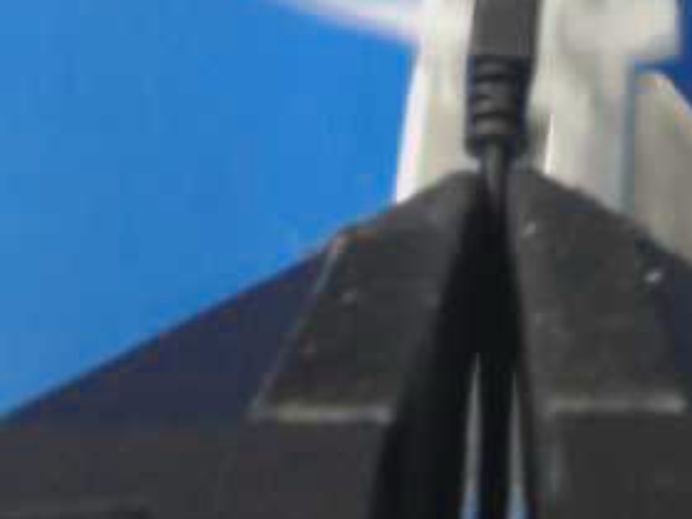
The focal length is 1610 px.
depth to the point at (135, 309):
23 centimetres
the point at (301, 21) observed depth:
25 centimetres
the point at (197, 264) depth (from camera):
23 centimetres
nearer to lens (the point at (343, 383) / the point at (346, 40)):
the point at (343, 383)
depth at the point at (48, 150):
24 centimetres
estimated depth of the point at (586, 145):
21 centimetres
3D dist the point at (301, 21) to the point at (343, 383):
16 centimetres
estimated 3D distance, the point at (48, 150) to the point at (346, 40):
5 centimetres
